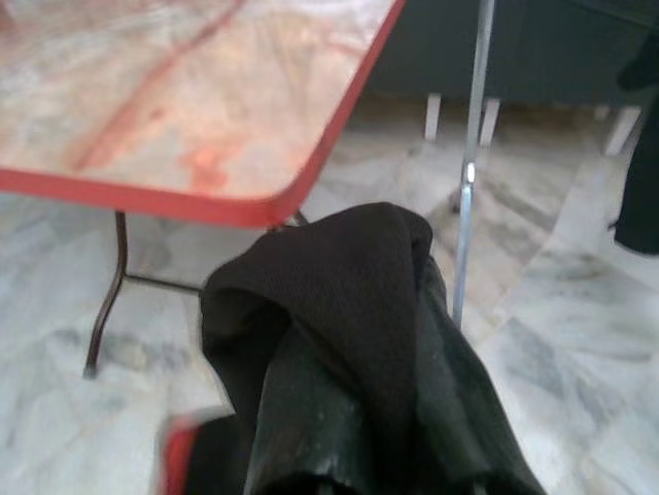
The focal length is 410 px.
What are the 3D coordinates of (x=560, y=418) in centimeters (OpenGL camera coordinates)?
(46.7, -34.1, -83.0)

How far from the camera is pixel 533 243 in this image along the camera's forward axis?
1.18 m

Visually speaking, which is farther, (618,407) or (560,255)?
(560,255)

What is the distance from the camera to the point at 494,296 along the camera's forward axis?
3.444 feet

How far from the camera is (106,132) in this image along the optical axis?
188mm

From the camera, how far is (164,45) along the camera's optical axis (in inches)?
10.16

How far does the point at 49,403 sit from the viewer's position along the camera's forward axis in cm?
90.7

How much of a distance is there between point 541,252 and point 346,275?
4.060 ft

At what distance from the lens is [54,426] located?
871mm

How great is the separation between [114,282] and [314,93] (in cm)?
89.2

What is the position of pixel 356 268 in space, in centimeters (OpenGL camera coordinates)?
(0.4, -0.3, -6.6)

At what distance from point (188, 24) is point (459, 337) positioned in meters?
0.30

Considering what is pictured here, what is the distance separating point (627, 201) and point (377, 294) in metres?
1.02

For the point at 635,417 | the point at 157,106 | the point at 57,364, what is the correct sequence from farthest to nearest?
1. the point at 57,364
2. the point at 635,417
3. the point at 157,106

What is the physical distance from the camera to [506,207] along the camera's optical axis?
1.29 m

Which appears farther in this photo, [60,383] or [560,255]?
[560,255]

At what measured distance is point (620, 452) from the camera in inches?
30.86

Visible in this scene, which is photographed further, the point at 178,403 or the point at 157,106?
the point at 178,403

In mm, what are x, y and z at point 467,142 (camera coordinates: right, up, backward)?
(282, 213, -839)

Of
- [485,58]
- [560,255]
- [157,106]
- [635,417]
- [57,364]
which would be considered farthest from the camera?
[560,255]

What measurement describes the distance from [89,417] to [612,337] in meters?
1.17

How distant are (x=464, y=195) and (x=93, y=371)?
92.7 centimetres

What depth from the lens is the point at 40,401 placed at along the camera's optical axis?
91.0 cm
